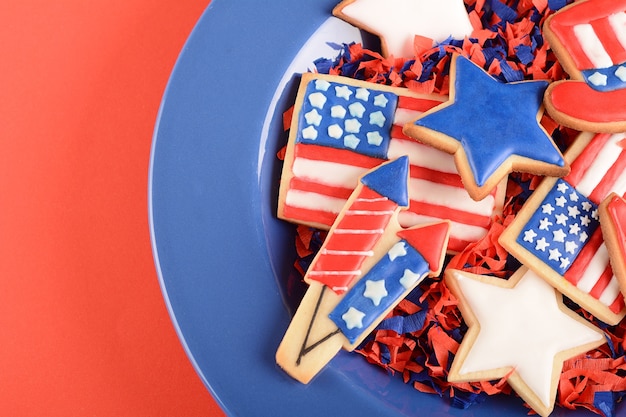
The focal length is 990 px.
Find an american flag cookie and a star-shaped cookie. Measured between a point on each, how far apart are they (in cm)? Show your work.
American flag cookie: pixel (366, 143), depth ~ 43.1 cm
Star-shaped cookie: pixel (490, 129), depth ~ 41.8 cm
Gap across the image ~ 5.2 cm
Depth gap = 43.1 - 41.8 = 1.3 cm
Total distance = sqrt(gap across the image**2 + depth gap**2) = sqrt(5.2**2 + 1.3**2) = 5.4 cm
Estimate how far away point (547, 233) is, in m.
0.42
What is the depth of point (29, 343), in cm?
52.3
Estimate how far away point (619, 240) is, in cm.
41.0
